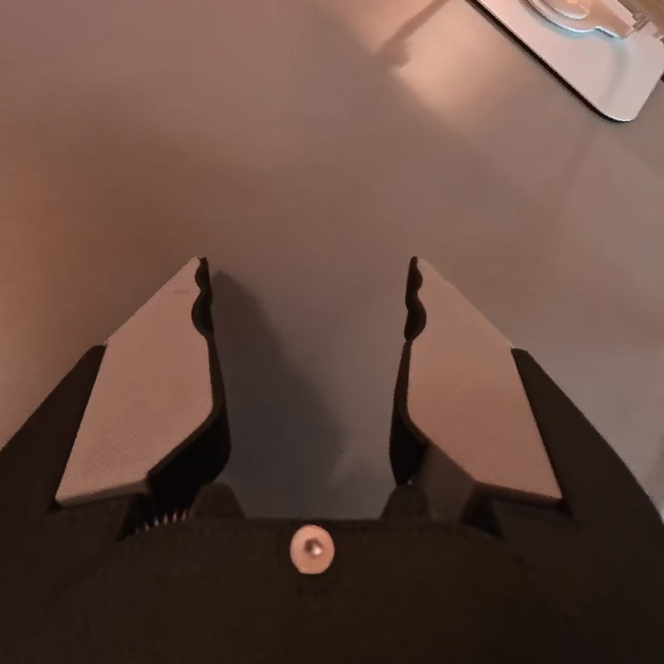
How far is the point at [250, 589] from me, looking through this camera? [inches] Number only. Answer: 1.9
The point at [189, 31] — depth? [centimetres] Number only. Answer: 18.1
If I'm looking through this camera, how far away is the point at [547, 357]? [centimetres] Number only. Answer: 20.5
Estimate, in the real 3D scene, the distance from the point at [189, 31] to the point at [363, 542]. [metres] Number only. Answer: 0.243
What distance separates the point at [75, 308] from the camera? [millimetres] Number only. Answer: 135
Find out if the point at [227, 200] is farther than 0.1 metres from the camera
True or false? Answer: true
